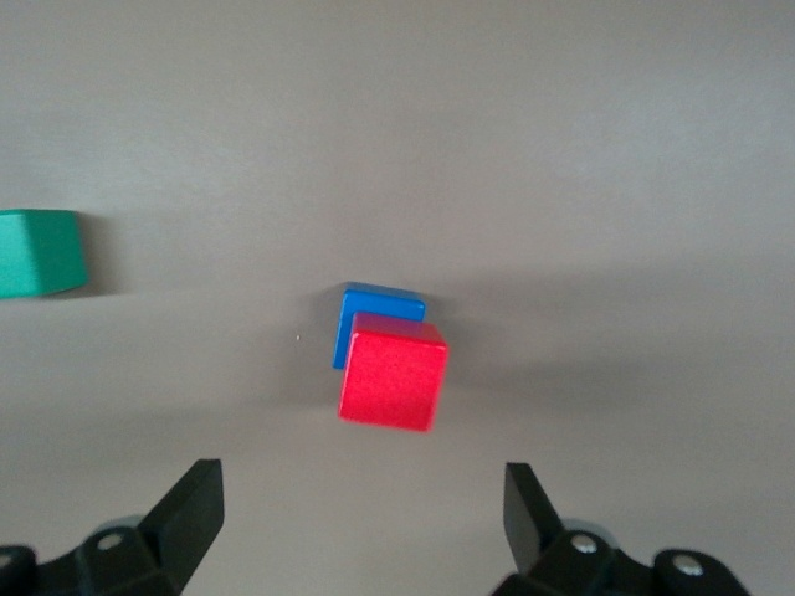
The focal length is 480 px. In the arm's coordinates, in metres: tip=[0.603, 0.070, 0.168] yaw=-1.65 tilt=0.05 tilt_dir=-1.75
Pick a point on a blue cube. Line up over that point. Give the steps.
Blue cube: pixel (380, 302)
Where the gripper would land: (370, 404)
Error right in the picture ≈ 0.008 m
Error up in the picture ≈ 0.043 m
Picture right, in the arm's axes = (cos(yaw), sin(yaw)) = (cos(-1.65), sin(-1.65)) = (-0.079, -0.997)
Picture up, in the arm's axes = (-sin(yaw), cos(yaw)) = (0.997, -0.079)
Move = error right × picture right + error up × picture up = 0.008 × (-0.079, -0.997) + 0.043 × (0.997, -0.079) = (0.042, -0.011) m
Target = tip + move = (0.603, 0.070) + (0.042, -0.011) = (0.645, 0.059) m
Distance to move = √(0.042² + (-0.011)²) = 0.043 m
Already lined up (within 0.02 m)? 0.043 ≥ 0.02, so no
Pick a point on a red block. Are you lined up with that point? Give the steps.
Red block: pixel (393, 373)
Where the gripper would land: (370, 404)
Error right in the picture ≈ 0.012 m
Error up in the picture ≈ 0.016 m
Picture right, in the arm's axes = (cos(yaw), sin(yaw)) = (cos(-1.65), sin(-1.65)) = (-0.079, -0.997)
Picture up, in the arm's axes = (-sin(yaw), cos(yaw)) = (0.997, -0.079)
Move = error right × picture right + error up × picture up = 0.012 × (-0.079, -0.997) + 0.016 × (0.997, -0.079) = (0.015, -0.013) m
Target = tip + move = (0.603, 0.070) + (0.015, -0.013) = (0.618, 0.057) m
Distance to move = √(0.015² + (-0.013)²) = 0.01985 m
Lined up (within 0.02 m)? 0.01985 < 0.02, so yes
